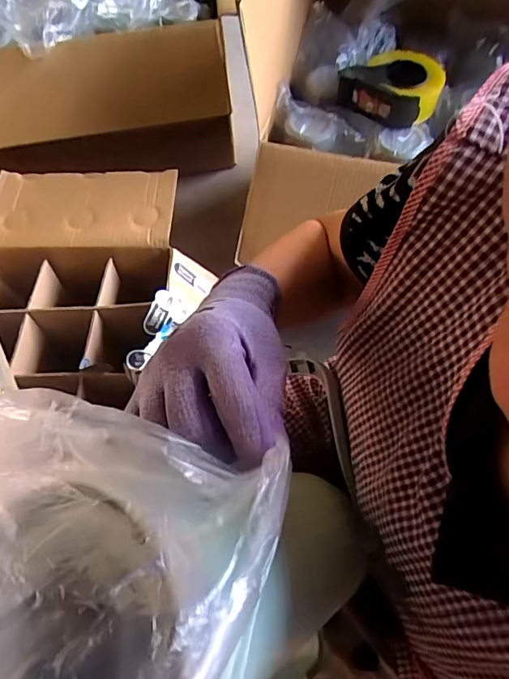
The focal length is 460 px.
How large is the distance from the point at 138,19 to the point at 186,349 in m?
1.037

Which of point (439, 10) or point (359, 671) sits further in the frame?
point (439, 10)

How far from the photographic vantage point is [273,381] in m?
0.263

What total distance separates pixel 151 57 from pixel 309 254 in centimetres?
79.7

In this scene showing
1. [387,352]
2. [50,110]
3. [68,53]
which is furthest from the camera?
[50,110]

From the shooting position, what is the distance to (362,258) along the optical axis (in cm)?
37.6

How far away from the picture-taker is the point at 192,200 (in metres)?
1.274

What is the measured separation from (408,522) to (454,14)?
965 mm

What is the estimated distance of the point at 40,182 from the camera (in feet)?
2.726

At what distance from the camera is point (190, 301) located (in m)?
0.761

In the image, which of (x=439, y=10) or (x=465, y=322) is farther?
(x=439, y=10)

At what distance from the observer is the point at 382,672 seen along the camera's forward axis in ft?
1.420

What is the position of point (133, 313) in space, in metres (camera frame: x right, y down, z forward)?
(-0.198, -0.043, 0.753)

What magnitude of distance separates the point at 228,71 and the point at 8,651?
1.208 m

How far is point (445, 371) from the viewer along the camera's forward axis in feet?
0.928

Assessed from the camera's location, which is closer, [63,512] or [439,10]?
[63,512]

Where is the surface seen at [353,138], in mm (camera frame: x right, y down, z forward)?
(177, -359, 820)

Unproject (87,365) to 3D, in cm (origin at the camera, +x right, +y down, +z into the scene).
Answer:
(-25.4, 4.0, 69.7)

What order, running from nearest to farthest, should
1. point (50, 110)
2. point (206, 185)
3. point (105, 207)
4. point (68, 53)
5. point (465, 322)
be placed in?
point (465, 322)
point (105, 207)
point (68, 53)
point (50, 110)
point (206, 185)

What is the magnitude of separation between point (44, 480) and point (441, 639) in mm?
262

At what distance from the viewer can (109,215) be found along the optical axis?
0.797 metres

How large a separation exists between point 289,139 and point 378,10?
315 mm

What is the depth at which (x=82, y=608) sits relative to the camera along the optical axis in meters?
0.167
